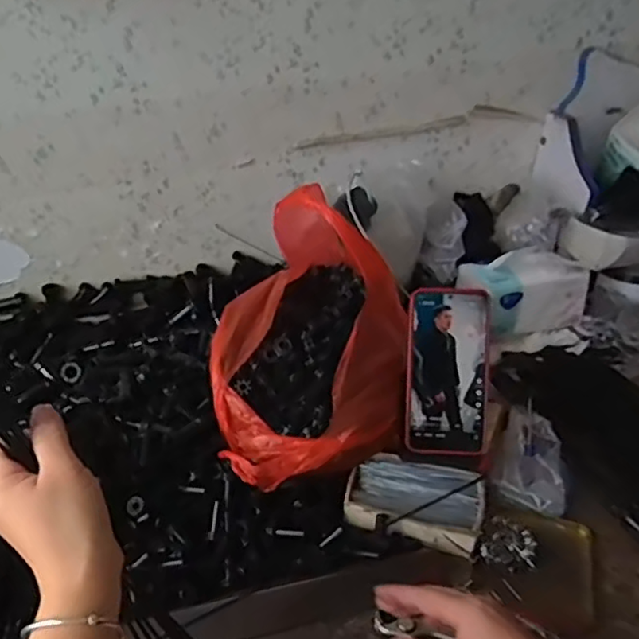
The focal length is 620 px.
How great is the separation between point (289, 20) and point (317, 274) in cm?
32.2

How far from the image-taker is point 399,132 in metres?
0.942

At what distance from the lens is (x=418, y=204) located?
901mm

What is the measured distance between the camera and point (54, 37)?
72.4 cm

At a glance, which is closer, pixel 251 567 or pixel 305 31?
pixel 251 567

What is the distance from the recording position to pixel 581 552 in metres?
0.605

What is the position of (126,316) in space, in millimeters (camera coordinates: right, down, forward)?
(-278, -2, 858)

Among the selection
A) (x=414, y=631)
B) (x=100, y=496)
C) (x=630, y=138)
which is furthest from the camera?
(x=630, y=138)

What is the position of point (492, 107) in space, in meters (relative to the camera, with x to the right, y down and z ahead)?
(0.242, -0.301, 0.976)

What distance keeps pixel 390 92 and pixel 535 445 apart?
517 millimetres

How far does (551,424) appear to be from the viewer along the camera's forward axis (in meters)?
0.707

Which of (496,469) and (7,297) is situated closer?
(496,469)

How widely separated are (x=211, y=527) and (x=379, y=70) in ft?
2.118

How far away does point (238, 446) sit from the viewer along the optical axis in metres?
0.621

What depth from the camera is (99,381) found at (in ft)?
2.254

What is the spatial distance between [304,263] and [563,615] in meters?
0.437

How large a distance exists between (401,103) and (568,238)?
30.6 cm

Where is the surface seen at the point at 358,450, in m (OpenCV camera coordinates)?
(0.038, 0.138, 0.638)

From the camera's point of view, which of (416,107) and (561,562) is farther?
(416,107)

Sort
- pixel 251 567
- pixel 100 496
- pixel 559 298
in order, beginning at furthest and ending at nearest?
pixel 559 298 → pixel 251 567 → pixel 100 496

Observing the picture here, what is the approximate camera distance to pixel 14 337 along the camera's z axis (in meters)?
0.787

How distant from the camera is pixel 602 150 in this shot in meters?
1.013

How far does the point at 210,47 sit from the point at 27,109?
0.780ft
